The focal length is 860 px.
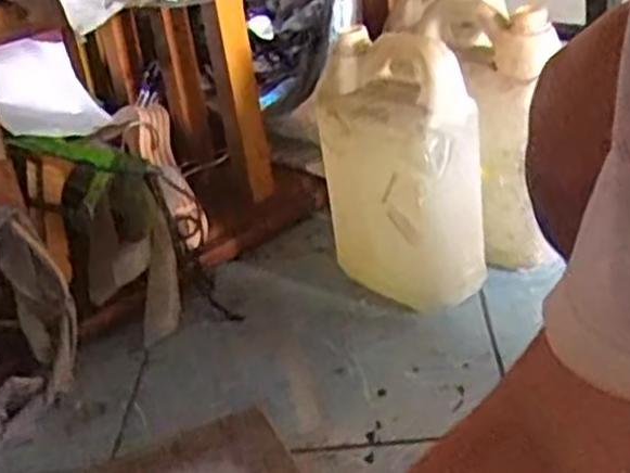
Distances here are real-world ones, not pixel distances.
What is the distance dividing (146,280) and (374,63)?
15.29 inches

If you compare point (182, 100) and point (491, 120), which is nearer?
point (491, 120)

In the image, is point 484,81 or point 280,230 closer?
point 484,81

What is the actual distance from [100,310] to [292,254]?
283 millimetres

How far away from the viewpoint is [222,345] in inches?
38.94

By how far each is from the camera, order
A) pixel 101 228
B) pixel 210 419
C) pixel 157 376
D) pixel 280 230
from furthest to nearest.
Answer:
pixel 280 230, pixel 101 228, pixel 157 376, pixel 210 419

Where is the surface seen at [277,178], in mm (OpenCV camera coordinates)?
(-55, -83, 1236)

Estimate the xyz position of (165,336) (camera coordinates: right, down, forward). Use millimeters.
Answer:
(-177, 119, 1018)

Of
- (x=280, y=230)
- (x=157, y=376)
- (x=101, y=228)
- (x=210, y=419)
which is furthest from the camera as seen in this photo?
(x=280, y=230)

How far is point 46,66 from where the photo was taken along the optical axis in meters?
1.191

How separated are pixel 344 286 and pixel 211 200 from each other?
0.715 feet

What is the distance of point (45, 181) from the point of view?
113.4 centimetres

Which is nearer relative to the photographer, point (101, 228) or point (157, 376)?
point (157, 376)

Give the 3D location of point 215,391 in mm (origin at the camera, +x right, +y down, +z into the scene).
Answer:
(-108, 168, 935)

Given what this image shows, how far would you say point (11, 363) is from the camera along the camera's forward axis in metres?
0.934

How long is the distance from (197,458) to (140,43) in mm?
747

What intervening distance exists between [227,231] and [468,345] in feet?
1.305

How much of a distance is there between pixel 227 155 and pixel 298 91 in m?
0.168

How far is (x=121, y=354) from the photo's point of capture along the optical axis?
39.26 inches

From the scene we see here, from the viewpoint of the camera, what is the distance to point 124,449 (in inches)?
33.24

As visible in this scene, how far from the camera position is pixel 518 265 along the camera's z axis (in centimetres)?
105.3

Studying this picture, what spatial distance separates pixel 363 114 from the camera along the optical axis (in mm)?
937

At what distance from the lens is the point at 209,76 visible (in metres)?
1.253
